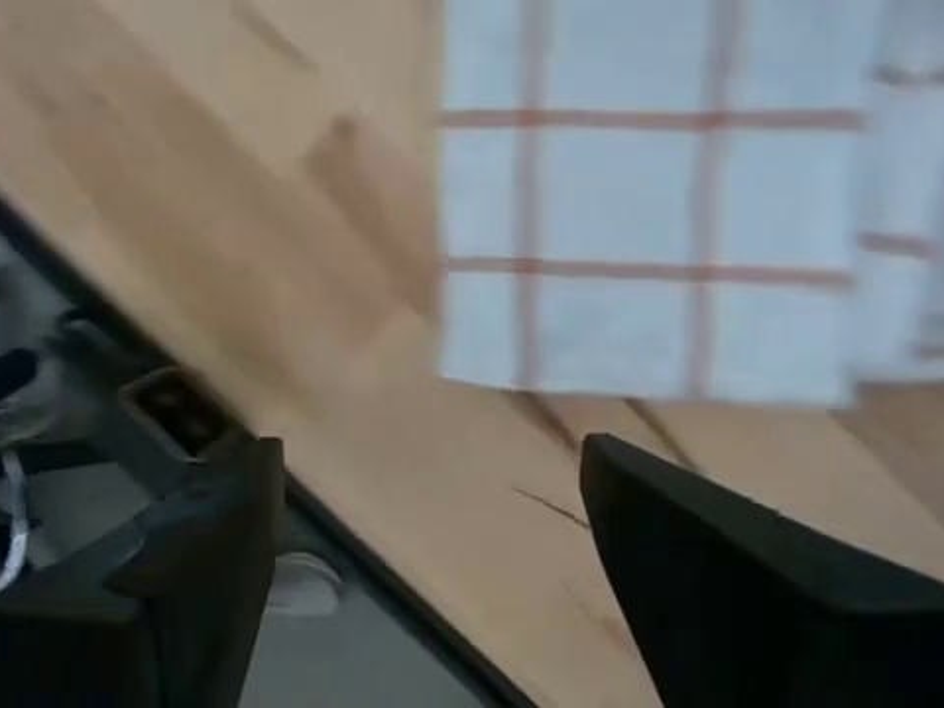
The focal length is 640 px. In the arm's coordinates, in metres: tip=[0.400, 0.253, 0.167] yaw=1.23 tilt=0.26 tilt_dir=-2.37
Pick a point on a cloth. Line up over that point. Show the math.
Cloth: pixel (724, 217)
Where the gripper would land: (495, 323)
Offset right in the picture ~ 0.074 m
Offset up in the picture ~ 0.038 m
Picture right, in the arm's axes = (cos(yaw), sin(yaw)) = (cos(1.23), sin(1.23)) = (0.334, 0.942)
Picture up, in the arm's axes = (-sin(yaw), cos(yaw)) = (-0.942, 0.334)
Move = offset right * picture right + offset up * picture up = 0.074 * (0.334, 0.942) + 0.038 * (-0.942, 0.334) = (-0.011, 0.082) m
Target = tip + move = (0.400, 0.253) + (-0.011, 0.082) = (0.389, 0.335) m
Length of the move = sqrt((-0.011)**2 + 0.082**2) = 0.083 m
Lined up before the move (within 0.02 m)? 0.083 >= 0.02, so no
